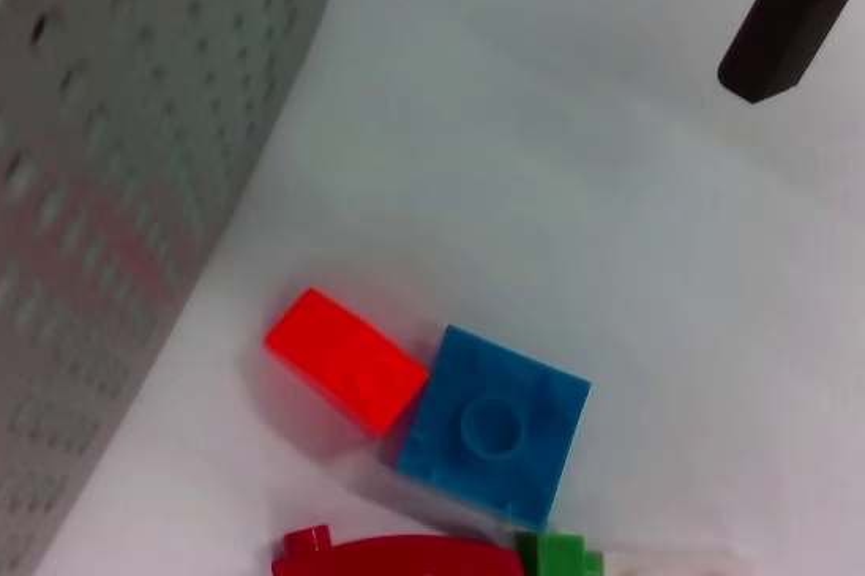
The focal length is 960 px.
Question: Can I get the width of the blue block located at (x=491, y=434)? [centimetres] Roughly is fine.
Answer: 3

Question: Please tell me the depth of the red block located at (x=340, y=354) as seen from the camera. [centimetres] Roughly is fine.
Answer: 19

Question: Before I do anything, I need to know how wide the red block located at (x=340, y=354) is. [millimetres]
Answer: 16

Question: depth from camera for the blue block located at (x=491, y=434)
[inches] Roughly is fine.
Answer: 8

